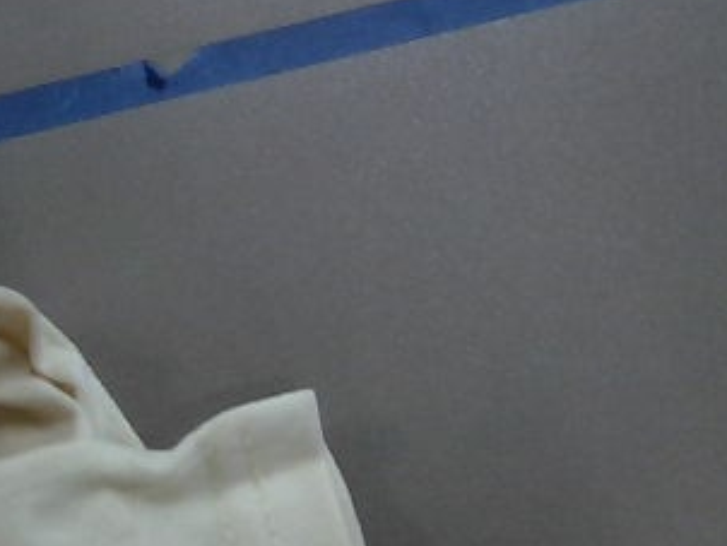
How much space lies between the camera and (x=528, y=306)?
0.217 metres

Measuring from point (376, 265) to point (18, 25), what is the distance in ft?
0.295

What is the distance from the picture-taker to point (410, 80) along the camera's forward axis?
226 mm

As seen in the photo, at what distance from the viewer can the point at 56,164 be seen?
0.715 feet

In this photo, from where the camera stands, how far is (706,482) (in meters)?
0.211

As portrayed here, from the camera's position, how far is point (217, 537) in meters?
0.189

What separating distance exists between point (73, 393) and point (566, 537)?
92 mm

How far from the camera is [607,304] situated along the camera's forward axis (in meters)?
0.218

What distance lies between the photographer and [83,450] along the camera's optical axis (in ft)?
0.632

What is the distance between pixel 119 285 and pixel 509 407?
7.7 centimetres

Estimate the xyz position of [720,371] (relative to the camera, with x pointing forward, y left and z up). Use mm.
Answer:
(216, -66, -18)

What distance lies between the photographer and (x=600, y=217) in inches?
8.72

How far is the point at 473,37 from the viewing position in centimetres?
22.9

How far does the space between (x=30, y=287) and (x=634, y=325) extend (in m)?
0.115

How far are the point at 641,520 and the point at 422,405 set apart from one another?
0.043m

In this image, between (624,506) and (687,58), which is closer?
(624,506)

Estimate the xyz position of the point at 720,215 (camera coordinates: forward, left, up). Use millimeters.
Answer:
(223, -69, 12)

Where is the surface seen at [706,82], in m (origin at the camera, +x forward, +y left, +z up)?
(0.229, -0.069, 0.039)

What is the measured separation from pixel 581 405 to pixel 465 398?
0.021 metres
